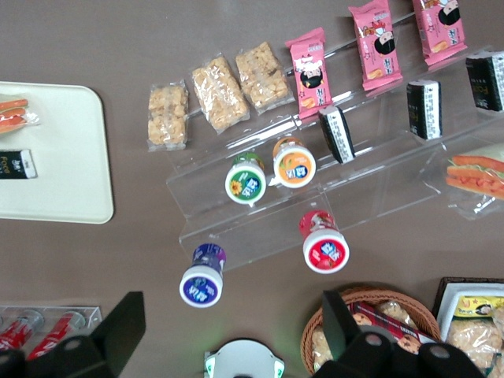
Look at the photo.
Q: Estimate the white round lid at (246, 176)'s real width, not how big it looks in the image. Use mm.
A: Somewhere near 54 millimeters.
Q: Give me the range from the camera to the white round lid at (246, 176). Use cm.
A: That's 40.2 centimeters.
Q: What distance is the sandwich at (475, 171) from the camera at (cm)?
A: Maybe 37.5 centimeters.
